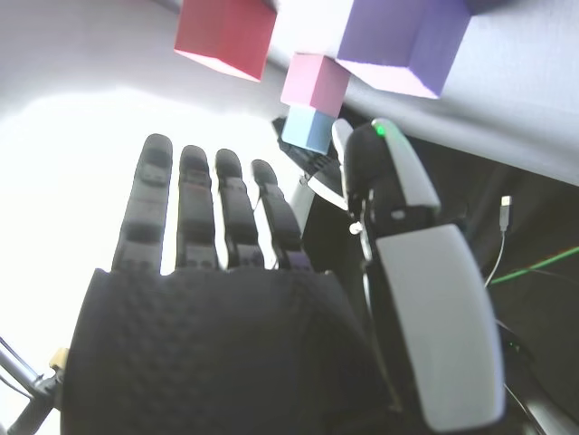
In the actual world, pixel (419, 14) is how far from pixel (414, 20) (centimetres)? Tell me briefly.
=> I'd say 0.3 cm.
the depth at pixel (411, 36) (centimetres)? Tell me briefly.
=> Approximately 12.9 cm.
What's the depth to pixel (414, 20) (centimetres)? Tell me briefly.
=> 12.7 cm or so.
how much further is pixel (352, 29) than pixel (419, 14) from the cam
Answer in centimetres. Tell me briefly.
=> 2.1 cm.
